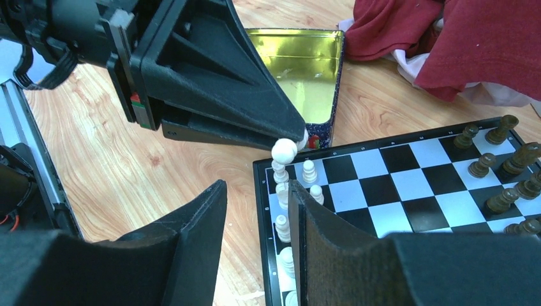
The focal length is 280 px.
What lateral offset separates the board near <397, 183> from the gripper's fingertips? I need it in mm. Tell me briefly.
137mm to the right or so.

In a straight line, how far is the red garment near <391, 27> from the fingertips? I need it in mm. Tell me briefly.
311mm from the fingertips.

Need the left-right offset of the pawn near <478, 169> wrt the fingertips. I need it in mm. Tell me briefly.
Roughly 208mm to the right.

